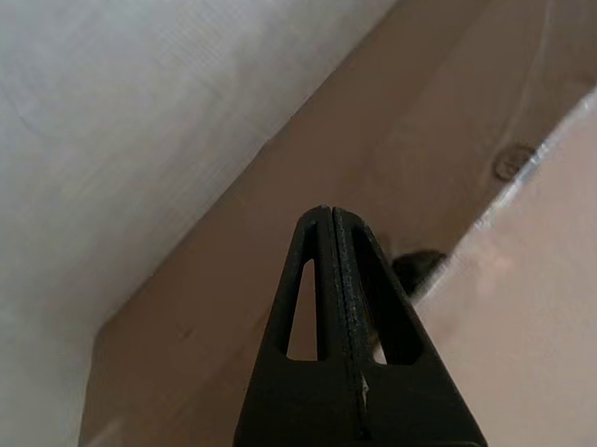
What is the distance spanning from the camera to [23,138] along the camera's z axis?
227 millimetres

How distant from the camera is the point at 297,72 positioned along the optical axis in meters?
0.253

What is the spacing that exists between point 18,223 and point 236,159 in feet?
0.397

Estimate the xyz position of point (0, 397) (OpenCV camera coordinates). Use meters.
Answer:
(-0.187, 0.109, 0.281)

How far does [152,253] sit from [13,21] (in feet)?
0.435

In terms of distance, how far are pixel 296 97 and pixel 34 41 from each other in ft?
0.423

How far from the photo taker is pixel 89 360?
0.946 feet

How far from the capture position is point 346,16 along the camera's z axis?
24.8 centimetres

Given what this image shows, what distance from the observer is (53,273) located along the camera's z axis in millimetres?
259

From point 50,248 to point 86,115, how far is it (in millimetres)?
78

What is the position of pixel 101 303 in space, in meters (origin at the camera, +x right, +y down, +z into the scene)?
(-0.119, 0.048, 0.275)

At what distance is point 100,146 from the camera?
0.239m

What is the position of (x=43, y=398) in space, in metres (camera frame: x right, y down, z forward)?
(-0.164, 0.113, 0.290)

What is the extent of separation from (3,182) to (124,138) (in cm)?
6.4

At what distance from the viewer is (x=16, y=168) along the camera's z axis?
0.232 meters

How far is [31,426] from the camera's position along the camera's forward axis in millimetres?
295

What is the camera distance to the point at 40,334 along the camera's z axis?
27.2cm

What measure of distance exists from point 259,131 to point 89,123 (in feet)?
0.289
